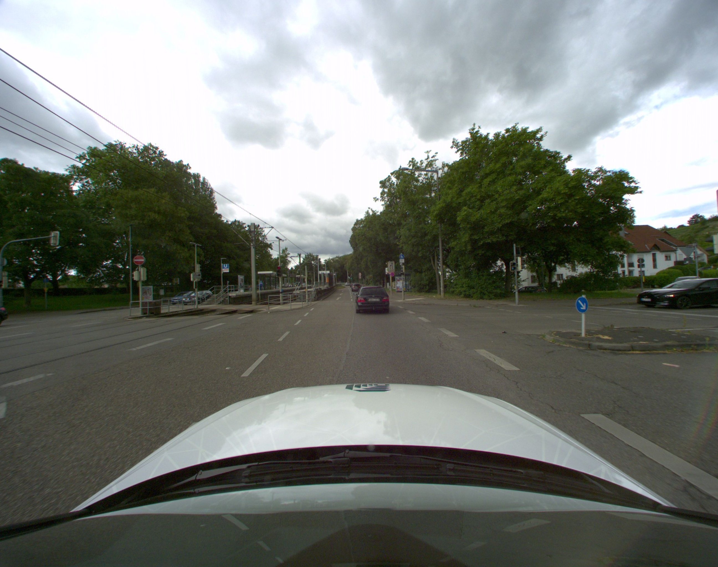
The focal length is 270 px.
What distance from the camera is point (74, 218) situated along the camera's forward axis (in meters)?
28.7

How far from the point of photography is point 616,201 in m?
15.3

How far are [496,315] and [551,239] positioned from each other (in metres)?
9.67

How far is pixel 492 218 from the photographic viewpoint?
55.5 ft

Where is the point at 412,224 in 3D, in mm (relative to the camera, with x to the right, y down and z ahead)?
(4613, -5436, 25803)

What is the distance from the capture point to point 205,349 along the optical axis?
6.39 meters

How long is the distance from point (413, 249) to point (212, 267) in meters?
43.7

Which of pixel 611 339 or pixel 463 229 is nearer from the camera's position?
pixel 611 339

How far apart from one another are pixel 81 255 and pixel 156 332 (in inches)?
1211

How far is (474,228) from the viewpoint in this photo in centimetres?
1779

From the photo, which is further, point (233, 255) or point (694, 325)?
point (233, 255)

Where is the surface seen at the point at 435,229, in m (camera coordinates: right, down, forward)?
(6.10, -4.42, 23.11)

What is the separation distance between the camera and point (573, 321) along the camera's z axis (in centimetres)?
994

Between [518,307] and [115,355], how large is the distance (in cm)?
1735

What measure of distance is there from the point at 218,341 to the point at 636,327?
1175cm

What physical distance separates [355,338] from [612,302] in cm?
1719

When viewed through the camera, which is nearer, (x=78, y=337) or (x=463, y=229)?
(x=78, y=337)

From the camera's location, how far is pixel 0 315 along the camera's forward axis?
1523cm

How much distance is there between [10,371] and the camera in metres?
4.90

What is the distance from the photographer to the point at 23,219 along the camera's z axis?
2604cm

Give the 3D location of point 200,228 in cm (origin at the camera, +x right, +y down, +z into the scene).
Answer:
(-3199, -1035, 5265)

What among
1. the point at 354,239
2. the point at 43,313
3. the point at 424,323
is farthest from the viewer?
the point at 354,239

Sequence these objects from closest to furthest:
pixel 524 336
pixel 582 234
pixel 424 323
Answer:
pixel 524 336
pixel 424 323
pixel 582 234
